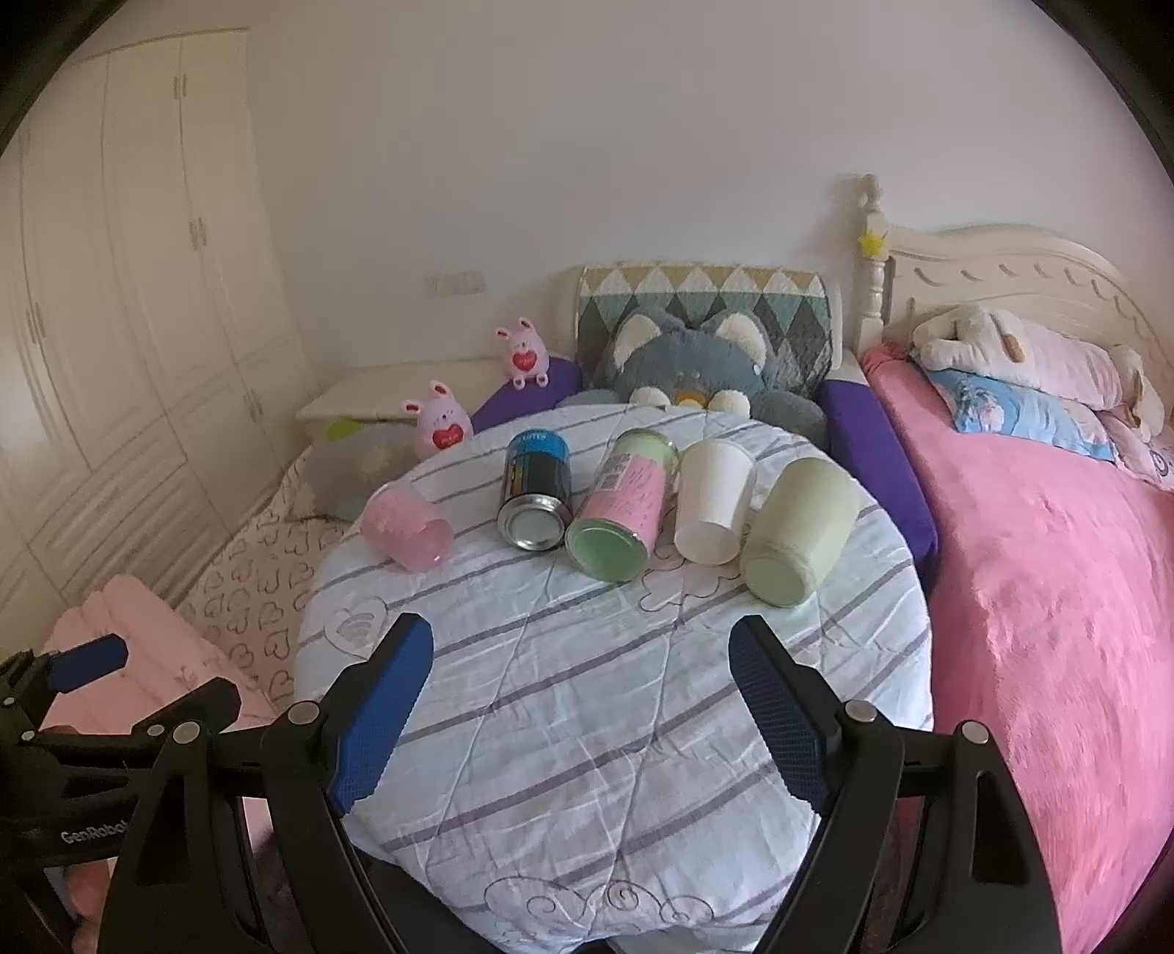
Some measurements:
Prompt: Suppose a straight sweep across the picture passes the white cup at (715, 492) and then the pink cup at (401, 525). Does it end on the right or left side? Answer in JSON.
Response: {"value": "left"}

Prompt: If you kept only the pixel columns with index below width / 2, would the pink cup at (401, 525) still be visible? Answer in JSON.
Response: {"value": "yes"}

